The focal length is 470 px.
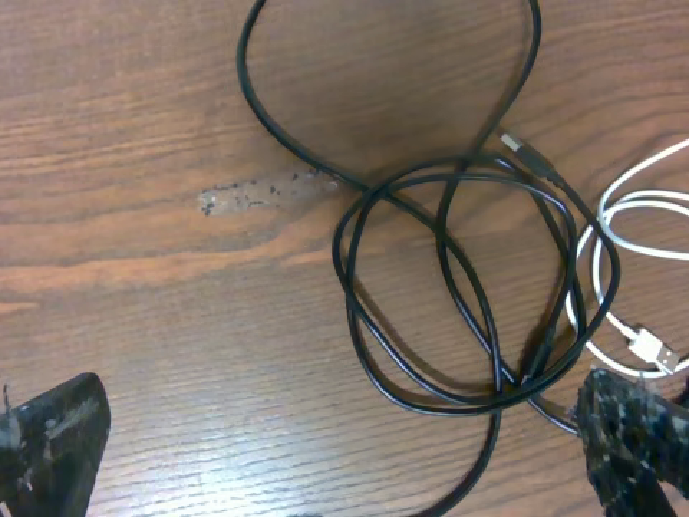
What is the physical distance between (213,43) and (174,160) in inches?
3.07

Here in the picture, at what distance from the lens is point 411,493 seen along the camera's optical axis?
0.818 ft

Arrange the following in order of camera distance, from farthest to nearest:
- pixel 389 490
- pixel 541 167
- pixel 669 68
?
pixel 669 68, pixel 541 167, pixel 389 490

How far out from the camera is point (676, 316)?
26.9 cm

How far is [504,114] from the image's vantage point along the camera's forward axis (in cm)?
28.4

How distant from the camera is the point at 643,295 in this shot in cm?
27.0

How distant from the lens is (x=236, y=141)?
0.28 meters

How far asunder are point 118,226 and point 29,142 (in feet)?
0.25

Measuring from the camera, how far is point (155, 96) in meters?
0.28

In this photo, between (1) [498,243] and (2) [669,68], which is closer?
(1) [498,243]

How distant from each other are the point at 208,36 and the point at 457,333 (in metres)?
0.23

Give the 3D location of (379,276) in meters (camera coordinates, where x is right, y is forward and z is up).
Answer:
(0.020, 0.266, -0.010)

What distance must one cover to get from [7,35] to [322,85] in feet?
0.65

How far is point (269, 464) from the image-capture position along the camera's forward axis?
248mm

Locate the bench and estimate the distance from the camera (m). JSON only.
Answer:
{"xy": [95, 171], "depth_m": 0.269}

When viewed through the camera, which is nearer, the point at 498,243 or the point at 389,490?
the point at 389,490

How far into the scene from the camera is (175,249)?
0.866 ft

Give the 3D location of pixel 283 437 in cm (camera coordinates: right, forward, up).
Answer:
(-3.3, 25.1, -9.6)
